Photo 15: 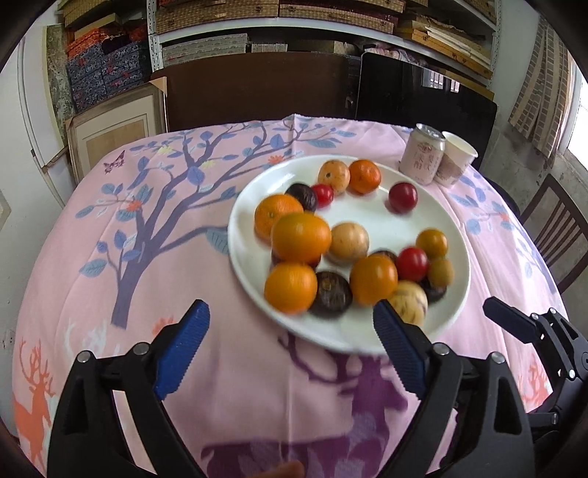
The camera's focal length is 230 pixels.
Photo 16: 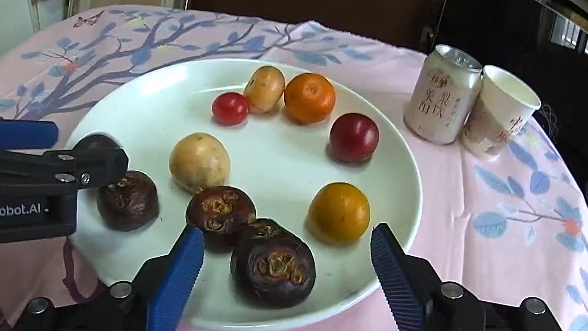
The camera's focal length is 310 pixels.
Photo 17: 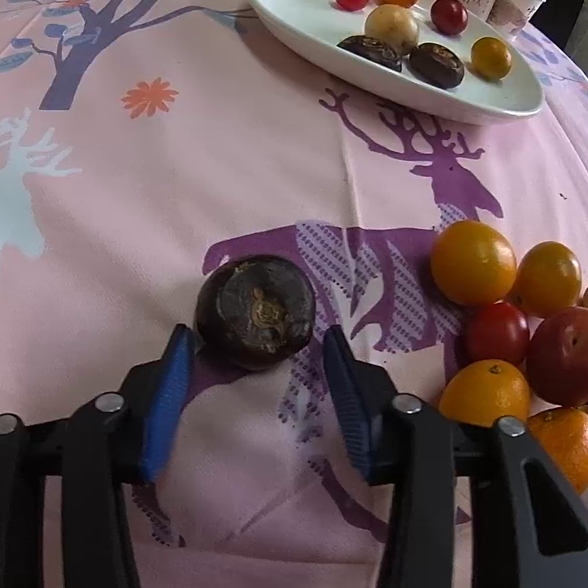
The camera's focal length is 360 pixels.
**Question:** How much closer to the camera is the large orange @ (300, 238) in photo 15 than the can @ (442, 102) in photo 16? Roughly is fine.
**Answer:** 0.12 metres

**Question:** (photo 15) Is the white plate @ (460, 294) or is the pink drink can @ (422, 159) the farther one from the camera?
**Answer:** the pink drink can

